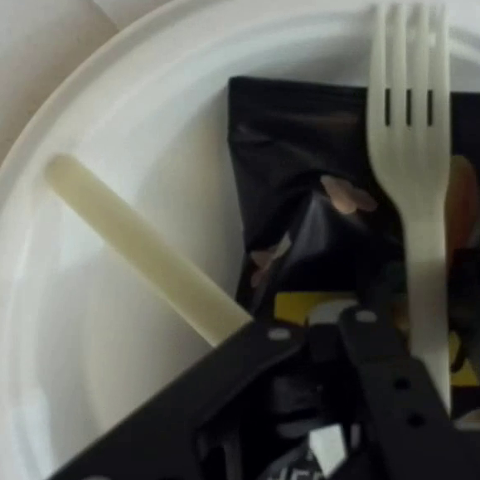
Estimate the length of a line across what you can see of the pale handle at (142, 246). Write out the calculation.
True size: about 1.0 cm
Endpoints: (127, 262), (157, 232)
Size in pixels = sqrt((157 - 127)^2 + (262 - 232)^2) = 42 px
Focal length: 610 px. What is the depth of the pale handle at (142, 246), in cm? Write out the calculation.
Distance = focal length * true size / size in pixels = 610 * 1.0 / 42 = 14.5 cm
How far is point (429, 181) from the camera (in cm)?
15.4
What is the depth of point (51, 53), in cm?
17.1
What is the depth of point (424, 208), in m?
0.153
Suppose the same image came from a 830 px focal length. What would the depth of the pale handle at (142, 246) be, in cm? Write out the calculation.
Distance = focal length * true size / size in pixels = 830 * 1.0 / 42 = 19.8 cm
